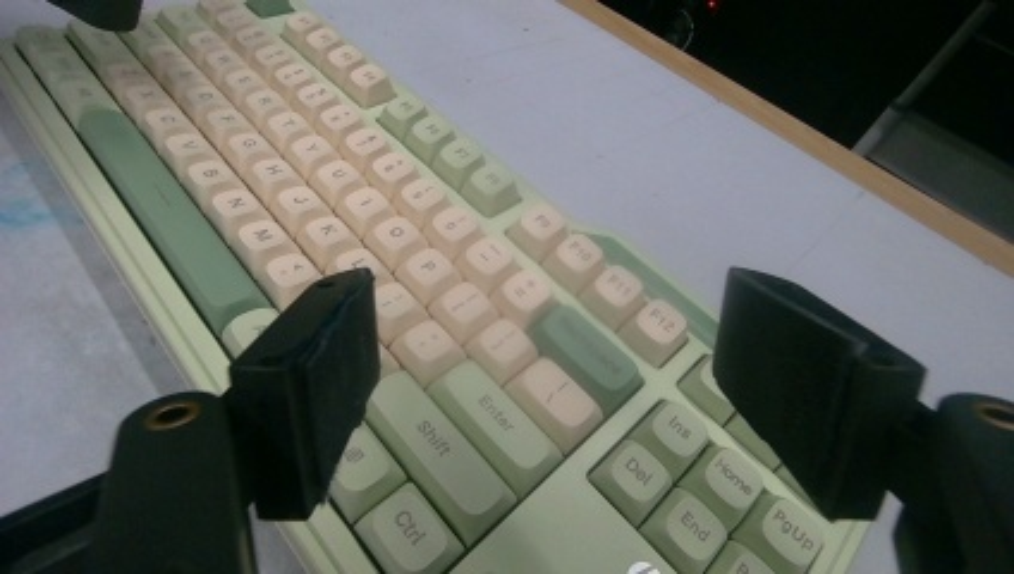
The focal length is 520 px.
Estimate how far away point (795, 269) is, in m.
0.275
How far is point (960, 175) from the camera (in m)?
1.310
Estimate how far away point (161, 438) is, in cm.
6.0
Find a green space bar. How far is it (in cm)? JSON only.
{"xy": [206, 269], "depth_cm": 16.3}
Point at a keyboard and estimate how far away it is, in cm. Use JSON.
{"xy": [553, 453], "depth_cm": 14.7}
